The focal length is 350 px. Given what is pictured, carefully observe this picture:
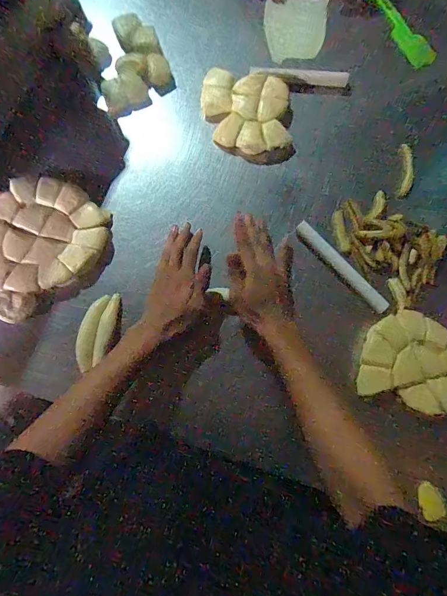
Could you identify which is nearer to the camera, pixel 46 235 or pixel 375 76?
pixel 46 235

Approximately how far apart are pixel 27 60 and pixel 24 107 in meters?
0.066

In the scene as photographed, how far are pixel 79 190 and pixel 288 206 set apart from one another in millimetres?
334

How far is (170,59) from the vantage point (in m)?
0.598

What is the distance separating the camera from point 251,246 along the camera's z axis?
1.659 ft

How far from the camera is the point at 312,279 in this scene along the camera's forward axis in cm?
54.5

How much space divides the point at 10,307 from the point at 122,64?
0.431 meters

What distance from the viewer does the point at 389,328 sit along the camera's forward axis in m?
0.526

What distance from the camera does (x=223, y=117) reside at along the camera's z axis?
572 mm

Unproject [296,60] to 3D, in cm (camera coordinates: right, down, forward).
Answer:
(13.0, -42.5, 61.1)

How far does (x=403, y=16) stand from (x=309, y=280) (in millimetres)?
517

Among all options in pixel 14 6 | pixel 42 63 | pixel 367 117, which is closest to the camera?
pixel 14 6

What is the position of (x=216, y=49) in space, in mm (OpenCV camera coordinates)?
(-13, -449, 614)

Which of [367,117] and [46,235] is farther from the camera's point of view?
[367,117]

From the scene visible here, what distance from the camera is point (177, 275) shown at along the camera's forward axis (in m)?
0.502

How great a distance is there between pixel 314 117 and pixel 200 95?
7.83 inches

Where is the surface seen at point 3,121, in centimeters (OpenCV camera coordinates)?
(-33.1, -26.7, 51.6)

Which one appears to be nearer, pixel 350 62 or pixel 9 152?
pixel 9 152

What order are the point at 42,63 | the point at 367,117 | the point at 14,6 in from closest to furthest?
the point at 14,6
the point at 42,63
the point at 367,117

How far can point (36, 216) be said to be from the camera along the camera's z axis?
521 mm

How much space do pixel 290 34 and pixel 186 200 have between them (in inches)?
14.71

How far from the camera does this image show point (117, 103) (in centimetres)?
57.4

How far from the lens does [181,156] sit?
0.582 meters
